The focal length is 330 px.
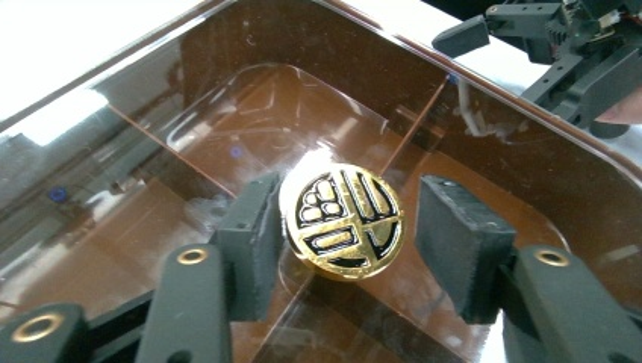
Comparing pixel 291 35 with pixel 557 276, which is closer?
pixel 557 276

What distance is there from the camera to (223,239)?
0.237ft

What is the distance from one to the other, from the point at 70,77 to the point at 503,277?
0.578 feet

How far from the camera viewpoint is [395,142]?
21.5 centimetres

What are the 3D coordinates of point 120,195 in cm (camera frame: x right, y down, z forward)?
(-10.7, 0.7, 17.3)

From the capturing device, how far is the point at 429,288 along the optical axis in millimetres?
171

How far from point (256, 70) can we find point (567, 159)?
193mm

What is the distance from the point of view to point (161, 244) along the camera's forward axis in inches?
6.50

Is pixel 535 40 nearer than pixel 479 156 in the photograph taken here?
No

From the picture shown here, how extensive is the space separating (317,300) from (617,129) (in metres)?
0.25

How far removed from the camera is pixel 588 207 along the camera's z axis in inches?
6.70

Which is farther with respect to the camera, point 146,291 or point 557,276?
point 146,291

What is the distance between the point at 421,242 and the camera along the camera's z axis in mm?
100

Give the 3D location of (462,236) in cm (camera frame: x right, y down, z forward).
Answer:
(3.3, 1.3, 7.6)

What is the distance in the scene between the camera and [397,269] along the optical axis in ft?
0.57

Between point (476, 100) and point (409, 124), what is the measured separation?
0.150 ft

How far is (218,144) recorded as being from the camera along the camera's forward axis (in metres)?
0.20
